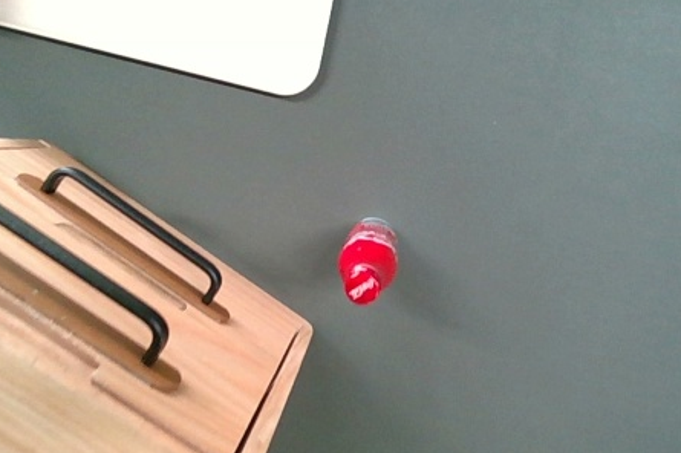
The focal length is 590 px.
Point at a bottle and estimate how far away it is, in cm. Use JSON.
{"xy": [369, 254], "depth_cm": 50.2}
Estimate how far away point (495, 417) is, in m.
0.68
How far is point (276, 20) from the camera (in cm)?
57.1
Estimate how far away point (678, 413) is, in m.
0.68
